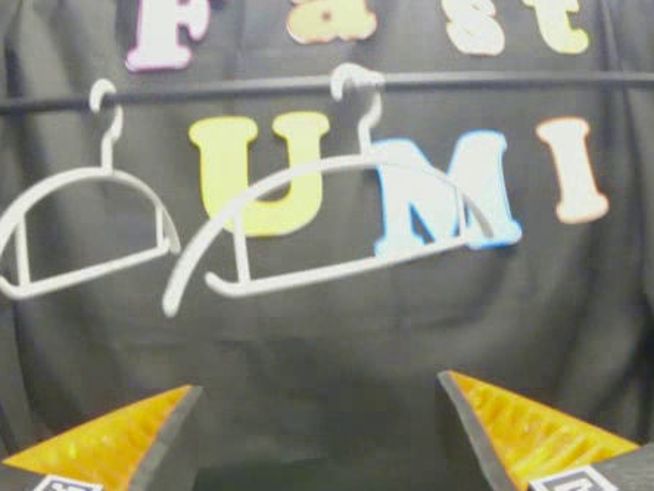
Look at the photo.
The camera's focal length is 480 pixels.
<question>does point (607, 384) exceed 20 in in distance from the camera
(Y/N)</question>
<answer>Y.</answer>
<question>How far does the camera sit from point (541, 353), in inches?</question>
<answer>42.1 in.</answer>
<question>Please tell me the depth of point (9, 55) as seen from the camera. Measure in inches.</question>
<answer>36.0 in.</answer>
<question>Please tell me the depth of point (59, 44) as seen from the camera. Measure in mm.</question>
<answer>930 mm.</answer>
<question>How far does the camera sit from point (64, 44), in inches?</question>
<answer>36.7 in.</answer>
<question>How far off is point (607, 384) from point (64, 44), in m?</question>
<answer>1.733 m.</answer>
